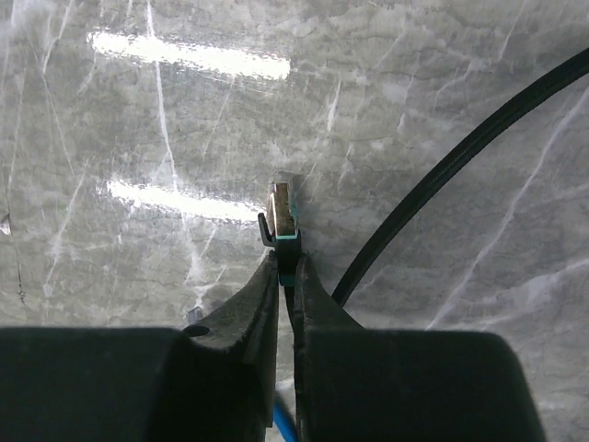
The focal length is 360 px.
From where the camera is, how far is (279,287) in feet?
0.349

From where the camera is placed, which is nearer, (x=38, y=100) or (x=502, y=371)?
(x=502, y=371)

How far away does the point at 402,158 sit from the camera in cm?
13.2

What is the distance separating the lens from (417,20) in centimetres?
11.6

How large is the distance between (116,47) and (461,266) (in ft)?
0.508

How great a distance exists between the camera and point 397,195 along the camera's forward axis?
137 mm

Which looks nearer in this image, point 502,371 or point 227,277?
point 502,371

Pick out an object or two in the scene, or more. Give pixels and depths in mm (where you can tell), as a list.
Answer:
- black cable [442, 175]
- plug [282, 219]: 136 mm

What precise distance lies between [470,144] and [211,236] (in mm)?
106

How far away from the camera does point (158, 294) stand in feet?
0.550

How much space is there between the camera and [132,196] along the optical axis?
0.497 feet

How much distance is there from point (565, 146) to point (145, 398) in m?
0.145

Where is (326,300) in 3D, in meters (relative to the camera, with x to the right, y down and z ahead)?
(0.007, 0.022, 0.096)

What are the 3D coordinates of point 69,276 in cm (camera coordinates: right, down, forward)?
(-11.0, 2.7, 17.1)

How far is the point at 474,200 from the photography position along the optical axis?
0.439ft

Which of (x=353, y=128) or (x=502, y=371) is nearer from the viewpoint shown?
(x=502, y=371)

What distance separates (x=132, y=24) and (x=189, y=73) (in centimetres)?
2.5

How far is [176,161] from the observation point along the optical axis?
143 mm
